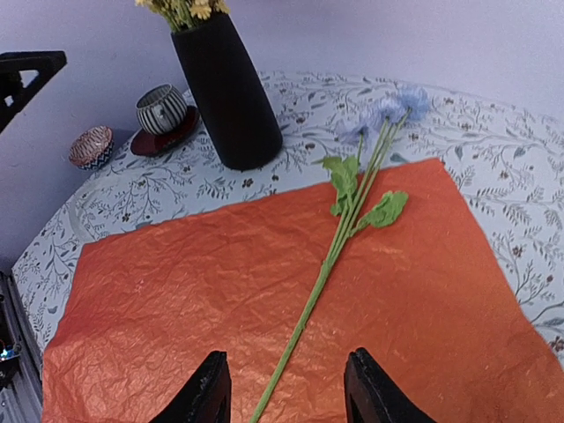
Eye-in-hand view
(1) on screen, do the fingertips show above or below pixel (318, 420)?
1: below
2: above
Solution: 2
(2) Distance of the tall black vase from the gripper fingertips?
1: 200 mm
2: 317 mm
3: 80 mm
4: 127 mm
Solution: 2
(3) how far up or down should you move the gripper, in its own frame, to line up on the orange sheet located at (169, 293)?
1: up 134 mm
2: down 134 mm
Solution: 2
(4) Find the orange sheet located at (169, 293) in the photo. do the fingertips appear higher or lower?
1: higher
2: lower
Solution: 2
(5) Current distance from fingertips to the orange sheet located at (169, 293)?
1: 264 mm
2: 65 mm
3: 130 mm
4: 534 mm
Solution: 1
